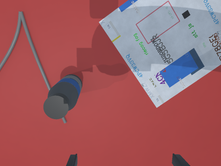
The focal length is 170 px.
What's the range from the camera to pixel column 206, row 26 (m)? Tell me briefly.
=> About 0.33 metres.
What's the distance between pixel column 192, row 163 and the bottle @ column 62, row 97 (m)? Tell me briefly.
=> Estimated: 0.36 metres.
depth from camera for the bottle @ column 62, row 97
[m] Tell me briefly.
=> 0.20 metres, roughly.
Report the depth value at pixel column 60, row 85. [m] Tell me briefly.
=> 0.23 metres.
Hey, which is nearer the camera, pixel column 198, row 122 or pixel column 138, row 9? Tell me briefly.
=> That's pixel column 138, row 9.
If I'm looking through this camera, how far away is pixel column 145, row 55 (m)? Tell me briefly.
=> The camera is 0.33 metres from pixel column 145, row 55.
